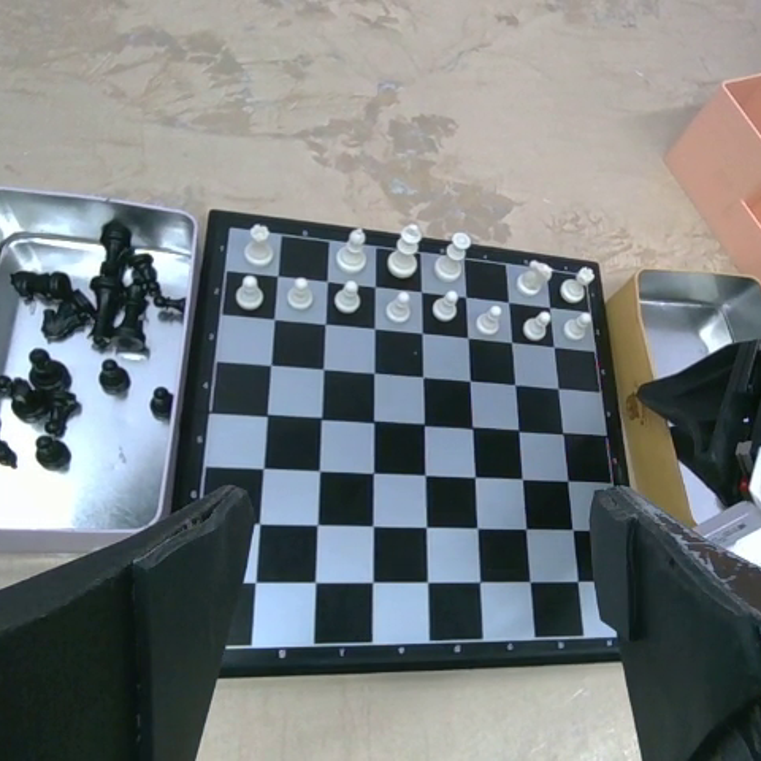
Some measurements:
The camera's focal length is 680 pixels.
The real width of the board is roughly 27.6 cm.
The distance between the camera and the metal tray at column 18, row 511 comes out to 35.5 cm.
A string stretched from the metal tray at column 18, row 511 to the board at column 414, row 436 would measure 21.7 cm.
